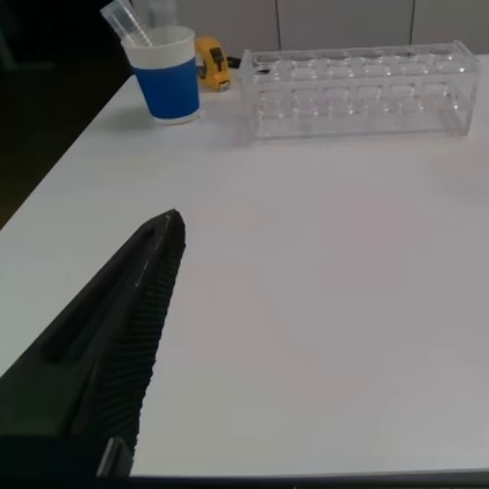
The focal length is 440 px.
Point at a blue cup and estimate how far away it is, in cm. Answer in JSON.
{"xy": [162, 63], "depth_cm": 46.3}
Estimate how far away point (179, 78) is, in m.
0.481
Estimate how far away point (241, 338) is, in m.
0.278
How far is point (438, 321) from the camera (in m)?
0.282
